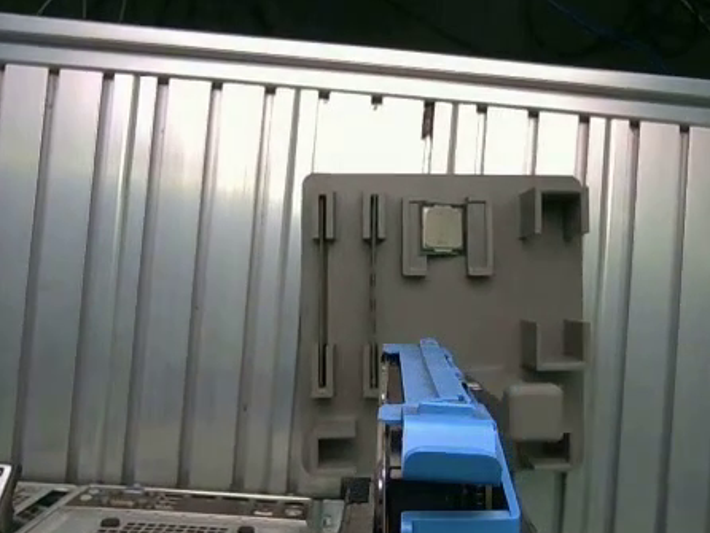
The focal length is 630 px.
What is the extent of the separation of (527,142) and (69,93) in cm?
33.9

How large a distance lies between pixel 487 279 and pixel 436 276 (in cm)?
3.7

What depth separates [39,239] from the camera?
18.48 inches

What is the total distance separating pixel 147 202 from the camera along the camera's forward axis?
1.534ft

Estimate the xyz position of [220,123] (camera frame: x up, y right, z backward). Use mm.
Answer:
(105, -98, -468)

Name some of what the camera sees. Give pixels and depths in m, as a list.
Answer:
- table (124, 269): 0.466 m

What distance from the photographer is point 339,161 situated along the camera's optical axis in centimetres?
46.6

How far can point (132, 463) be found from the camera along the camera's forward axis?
0.46 m

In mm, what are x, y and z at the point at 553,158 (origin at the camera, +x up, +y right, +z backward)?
(81, 149, -465)

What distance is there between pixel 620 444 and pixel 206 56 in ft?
1.39

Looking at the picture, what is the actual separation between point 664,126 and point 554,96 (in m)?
0.09

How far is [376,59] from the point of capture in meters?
0.47

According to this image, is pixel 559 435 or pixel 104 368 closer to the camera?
pixel 559 435

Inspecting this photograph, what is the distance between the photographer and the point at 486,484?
0.382 ft

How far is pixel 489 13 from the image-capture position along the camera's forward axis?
4.172ft

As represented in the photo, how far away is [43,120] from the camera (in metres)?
0.47

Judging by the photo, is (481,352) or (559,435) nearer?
(559,435)
